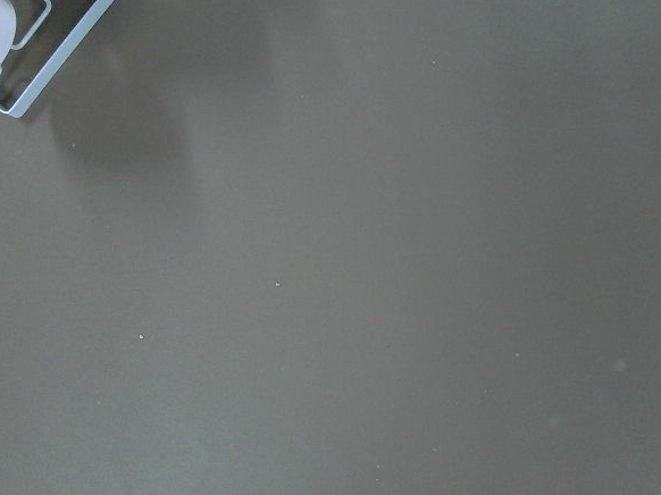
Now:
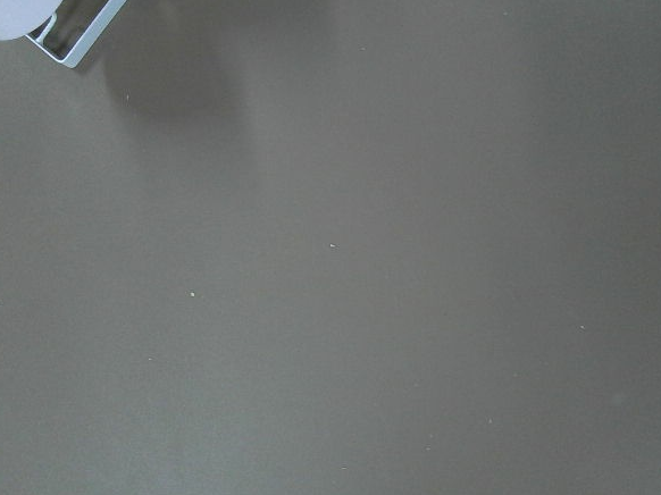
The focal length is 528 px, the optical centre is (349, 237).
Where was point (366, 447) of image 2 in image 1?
[316, 481]
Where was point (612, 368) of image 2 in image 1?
[547, 392]
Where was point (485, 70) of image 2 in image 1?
[417, 115]
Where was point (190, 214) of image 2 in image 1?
[137, 257]
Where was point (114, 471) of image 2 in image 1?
out of view
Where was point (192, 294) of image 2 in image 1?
[141, 337]
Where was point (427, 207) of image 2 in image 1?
[367, 244]
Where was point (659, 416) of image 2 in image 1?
[592, 436]
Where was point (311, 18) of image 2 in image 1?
[252, 69]
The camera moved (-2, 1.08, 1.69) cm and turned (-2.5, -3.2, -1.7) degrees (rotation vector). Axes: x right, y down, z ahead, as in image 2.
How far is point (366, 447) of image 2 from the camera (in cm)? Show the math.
Same point in image 1: (316, 481)
Lens distortion: small
Corrected for the turn = (316, 481) rotated by (2.5, 3.2, 1.7) degrees = (339, 452)
Disparity in x = 339 - 366 = -27 px
Pixels from centre = 339 - 349 = -10 px
Depth = (focal length * move right - pixels from centre * move ahead) / disparity = (528 * (-2) - (-10) * 1.69) / (-27) = (-1056 - (-16.9)) / (-27) = -1039.1 / (-27) = 38.5 cm
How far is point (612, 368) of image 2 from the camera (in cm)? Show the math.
Same point in image 1: (547, 392)
Lens distortion: small
Corrected for the turn = (547, 392) rotated by (2.5, 3.2, 1.7) degrees = (574, 377)
Disparity in x = 574 - 612 = -38 px
Pixels from centre = 574 - 349 = 225 px
Depth = (focal length * move right - pixels from centre * move ahead) / disparity = (528 * (-2) - 225 * 1.69) / (-38) = (-1056 - 380.25) / (-38) = -1436.25 / (-38) = 37.8 cm
